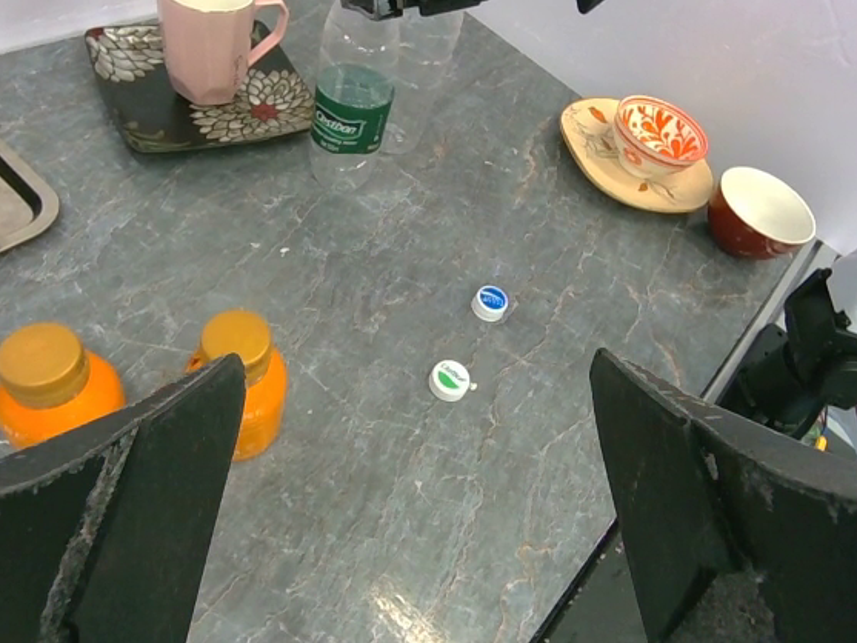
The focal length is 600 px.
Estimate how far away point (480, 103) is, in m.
0.746
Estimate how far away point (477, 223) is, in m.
0.619
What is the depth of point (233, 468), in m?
0.414
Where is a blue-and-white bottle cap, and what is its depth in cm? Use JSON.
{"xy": [493, 303], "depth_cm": 54.3}
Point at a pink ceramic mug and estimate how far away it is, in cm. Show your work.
Pixel: (208, 3)
Edges: (164, 36), (286, 24)
Apparent size = sqrt((286 - 164)^2 + (36 - 24)^2) = 123 px
Physical size: about 11.9 cm
Distance = focal length * physical size / apparent size = 600 * 11.9 / 123 = 58.0 cm
